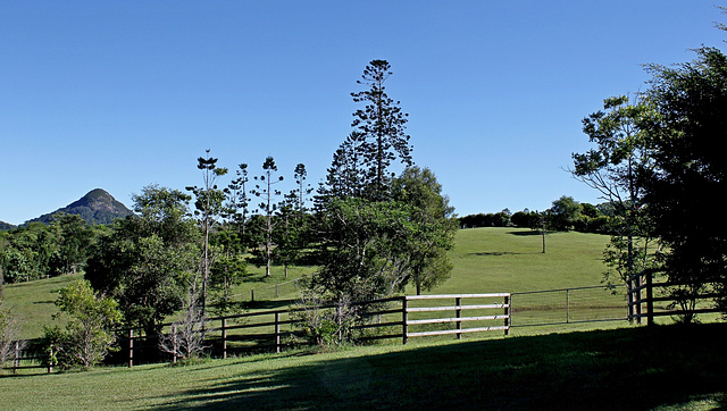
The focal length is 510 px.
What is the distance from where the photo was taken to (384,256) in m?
20.2

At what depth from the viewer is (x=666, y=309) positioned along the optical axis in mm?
10742

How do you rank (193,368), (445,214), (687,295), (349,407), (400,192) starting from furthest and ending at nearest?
1. (445,214)
2. (400,192)
3. (193,368)
4. (687,295)
5. (349,407)

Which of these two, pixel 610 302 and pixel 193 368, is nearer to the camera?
pixel 193 368

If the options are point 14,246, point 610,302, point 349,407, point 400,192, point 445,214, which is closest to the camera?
point 349,407

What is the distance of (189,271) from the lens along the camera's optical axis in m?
26.0

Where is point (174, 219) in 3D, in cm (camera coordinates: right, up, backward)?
(-1142, -86, -3078)

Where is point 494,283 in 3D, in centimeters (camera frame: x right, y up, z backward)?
(1118, -663, -4344)

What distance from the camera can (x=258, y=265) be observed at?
5359cm

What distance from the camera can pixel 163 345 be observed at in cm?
1534

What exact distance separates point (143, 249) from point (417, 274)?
661 inches

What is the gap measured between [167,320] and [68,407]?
87.0 ft

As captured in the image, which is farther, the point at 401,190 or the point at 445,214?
the point at 445,214

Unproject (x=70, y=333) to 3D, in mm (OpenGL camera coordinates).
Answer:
(-10241, -4474, -17844)

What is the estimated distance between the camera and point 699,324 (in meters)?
8.84

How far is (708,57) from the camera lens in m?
9.23

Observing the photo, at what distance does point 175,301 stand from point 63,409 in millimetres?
18722

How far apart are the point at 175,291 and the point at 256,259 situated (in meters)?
26.2

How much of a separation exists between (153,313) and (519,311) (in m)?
20.3

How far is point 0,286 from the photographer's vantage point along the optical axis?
36094 mm

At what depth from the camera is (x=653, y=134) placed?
31.9 feet

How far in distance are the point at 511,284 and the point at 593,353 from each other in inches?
1434

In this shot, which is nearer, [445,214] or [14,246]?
[445,214]
